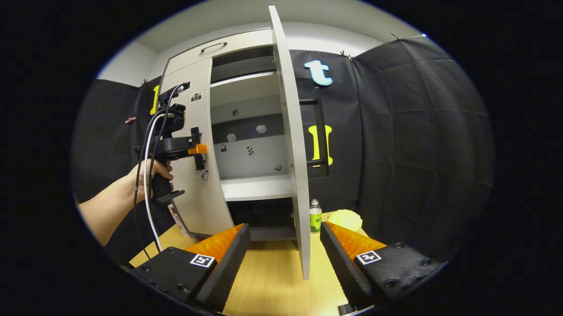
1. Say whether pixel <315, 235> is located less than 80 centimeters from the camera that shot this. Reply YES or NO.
YES.
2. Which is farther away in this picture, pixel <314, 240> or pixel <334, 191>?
Pixel <334, 191>.
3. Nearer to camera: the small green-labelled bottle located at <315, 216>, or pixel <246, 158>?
The small green-labelled bottle located at <315, 216>.
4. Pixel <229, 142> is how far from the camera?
69.8 centimeters.
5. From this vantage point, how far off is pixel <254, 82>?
46.2 centimeters.
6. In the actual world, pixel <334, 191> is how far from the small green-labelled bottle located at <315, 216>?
43.2 centimeters.
